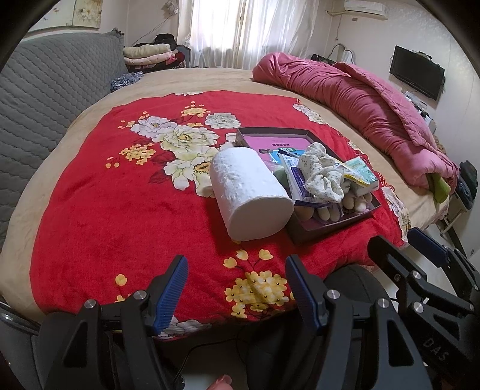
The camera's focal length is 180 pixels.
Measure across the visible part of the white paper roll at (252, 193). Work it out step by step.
Real size ≈ 14.3 cm
Endpoints: (236, 147), (267, 236)
Apparent size = sqrt((267 - 236)^2 + (236 - 147)^2) = 94 px
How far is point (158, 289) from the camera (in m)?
0.080
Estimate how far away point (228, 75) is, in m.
1.121
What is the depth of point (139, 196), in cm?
28.5
